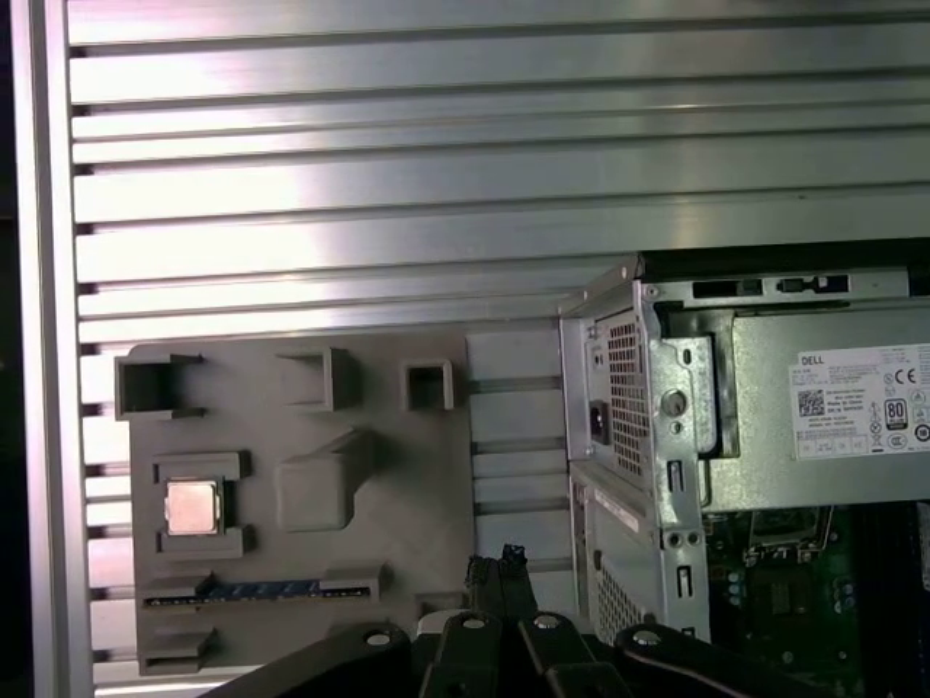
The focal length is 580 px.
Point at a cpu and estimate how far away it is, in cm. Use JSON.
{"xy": [193, 506], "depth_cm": 35.5}
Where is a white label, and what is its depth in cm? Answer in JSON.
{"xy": [813, 422], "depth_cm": 22.4}
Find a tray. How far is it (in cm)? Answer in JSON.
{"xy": [422, 495], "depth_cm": 37.2}
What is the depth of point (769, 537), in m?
0.36
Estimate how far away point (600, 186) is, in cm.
38.8
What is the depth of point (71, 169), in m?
0.38
